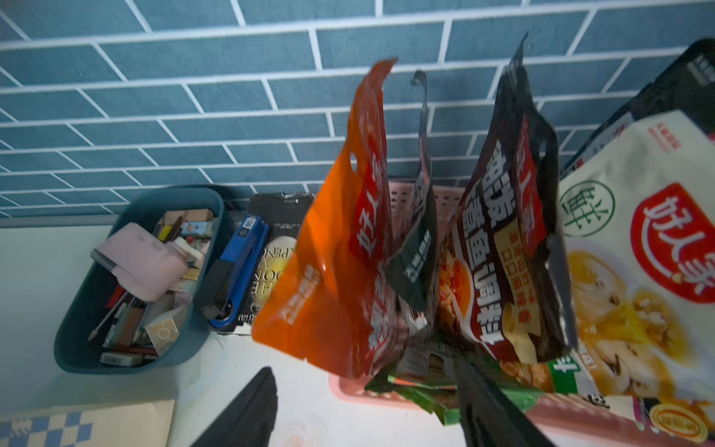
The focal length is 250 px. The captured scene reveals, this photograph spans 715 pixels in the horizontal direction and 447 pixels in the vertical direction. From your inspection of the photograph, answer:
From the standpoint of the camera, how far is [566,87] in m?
0.276

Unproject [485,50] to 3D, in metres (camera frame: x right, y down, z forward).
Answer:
(0.122, -0.165, 0.245)

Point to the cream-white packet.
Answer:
[638,251]

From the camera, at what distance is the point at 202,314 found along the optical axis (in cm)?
31.6

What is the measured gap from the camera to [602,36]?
235 mm

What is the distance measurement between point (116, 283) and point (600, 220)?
0.580m

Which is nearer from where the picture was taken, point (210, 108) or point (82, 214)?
point (210, 108)

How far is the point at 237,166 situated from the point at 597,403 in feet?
1.678

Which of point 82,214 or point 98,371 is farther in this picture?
point 82,214

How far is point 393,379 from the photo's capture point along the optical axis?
213 millimetres

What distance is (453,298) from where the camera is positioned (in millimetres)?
284

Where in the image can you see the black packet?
(510, 240)

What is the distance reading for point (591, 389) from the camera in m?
0.214

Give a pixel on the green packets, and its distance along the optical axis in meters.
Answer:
[421, 395], 0.214 meters

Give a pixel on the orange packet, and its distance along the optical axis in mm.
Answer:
(329, 289), 123 mm

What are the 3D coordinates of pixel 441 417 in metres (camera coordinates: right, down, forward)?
(0.062, 0.133, 0.193)

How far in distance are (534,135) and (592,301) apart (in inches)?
6.30

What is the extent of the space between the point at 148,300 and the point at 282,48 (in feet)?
1.102

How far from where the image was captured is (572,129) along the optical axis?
1.055ft

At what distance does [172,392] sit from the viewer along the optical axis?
326 millimetres

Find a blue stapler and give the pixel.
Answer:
[240, 266]

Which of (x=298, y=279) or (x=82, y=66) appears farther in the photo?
(x=82, y=66)
